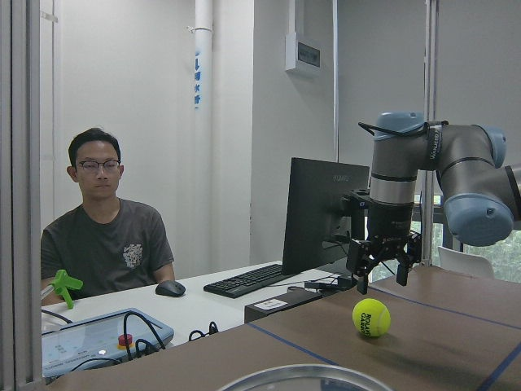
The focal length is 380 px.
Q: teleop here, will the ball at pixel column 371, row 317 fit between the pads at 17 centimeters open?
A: yes
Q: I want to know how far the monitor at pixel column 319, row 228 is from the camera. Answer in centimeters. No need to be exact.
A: 112
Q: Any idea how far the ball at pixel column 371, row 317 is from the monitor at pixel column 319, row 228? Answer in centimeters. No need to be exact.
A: 45
